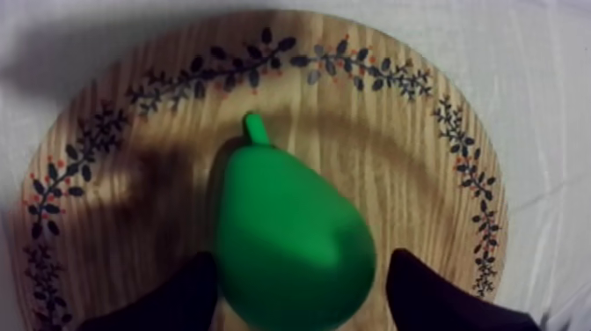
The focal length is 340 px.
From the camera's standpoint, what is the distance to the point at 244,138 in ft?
0.52

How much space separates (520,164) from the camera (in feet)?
0.73

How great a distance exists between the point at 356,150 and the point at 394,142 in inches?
0.89

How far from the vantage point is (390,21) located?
0.18 metres

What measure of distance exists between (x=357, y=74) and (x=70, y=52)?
0.14m

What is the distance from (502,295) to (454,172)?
0.15 m

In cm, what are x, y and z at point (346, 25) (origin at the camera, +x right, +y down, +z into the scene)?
(2.6, -7.0, 15.6)

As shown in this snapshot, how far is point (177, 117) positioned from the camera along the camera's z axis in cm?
14.7

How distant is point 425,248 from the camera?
20.1 centimetres

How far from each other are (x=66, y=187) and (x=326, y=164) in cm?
13.2

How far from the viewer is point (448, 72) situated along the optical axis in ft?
0.63

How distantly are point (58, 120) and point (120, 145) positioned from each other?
0.114 ft

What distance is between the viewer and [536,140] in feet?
0.75

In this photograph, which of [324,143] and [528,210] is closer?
[324,143]

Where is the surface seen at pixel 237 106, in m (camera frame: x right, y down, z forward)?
(-0.026, -0.029, 0.154)

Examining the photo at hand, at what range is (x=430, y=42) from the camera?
18.5cm

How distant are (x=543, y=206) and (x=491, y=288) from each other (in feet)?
0.32

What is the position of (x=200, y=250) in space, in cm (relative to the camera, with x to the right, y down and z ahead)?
(-4.8, 4.1, 16.4)

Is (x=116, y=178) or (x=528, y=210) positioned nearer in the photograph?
(x=116, y=178)

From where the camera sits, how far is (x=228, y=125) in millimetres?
155
